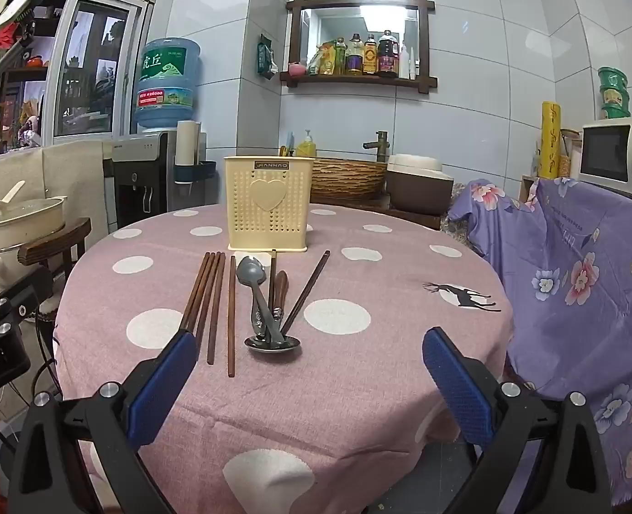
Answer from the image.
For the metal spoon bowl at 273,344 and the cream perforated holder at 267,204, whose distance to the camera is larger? The cream perforated holder.
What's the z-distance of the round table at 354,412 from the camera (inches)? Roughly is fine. 7 inches.
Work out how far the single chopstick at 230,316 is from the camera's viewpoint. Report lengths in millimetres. 274 millimetres.
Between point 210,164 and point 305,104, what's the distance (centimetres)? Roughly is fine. 62 centimetres.
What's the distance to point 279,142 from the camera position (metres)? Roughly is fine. 1.38 metres.
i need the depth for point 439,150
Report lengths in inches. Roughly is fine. 46 inches.
